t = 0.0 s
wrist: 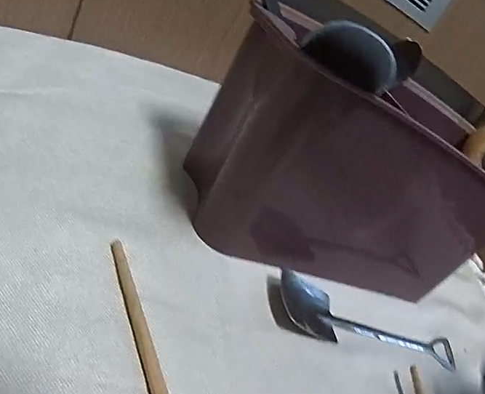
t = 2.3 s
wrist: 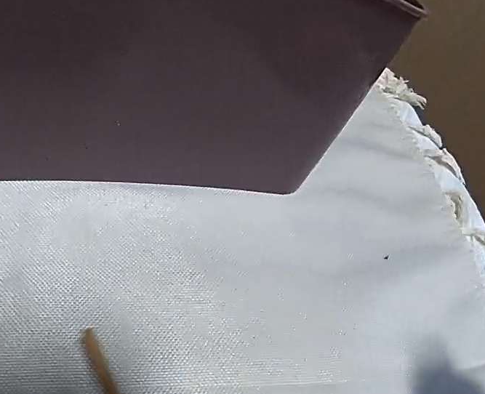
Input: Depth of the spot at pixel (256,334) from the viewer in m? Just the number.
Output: 0.153
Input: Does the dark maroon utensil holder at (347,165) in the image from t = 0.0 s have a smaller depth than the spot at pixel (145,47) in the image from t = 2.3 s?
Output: No.
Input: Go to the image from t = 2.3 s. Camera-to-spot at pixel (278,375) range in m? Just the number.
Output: 0.145
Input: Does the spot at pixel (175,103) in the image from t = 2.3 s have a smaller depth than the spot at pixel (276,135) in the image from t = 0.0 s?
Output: Yes.
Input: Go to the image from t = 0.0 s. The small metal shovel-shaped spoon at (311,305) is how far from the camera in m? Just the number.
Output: 0.214
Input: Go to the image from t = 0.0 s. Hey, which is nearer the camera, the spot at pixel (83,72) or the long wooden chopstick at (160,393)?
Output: long wooden chopstick at (160,393)
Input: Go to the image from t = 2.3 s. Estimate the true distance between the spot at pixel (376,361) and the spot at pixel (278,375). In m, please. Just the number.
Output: 0.047
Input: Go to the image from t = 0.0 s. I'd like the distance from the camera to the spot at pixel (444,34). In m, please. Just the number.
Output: 0.398
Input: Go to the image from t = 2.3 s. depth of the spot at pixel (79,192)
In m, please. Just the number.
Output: 0.164
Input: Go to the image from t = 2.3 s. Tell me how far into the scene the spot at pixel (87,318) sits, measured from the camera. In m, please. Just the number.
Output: 0.132
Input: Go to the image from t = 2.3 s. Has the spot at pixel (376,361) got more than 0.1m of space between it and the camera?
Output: Yes.
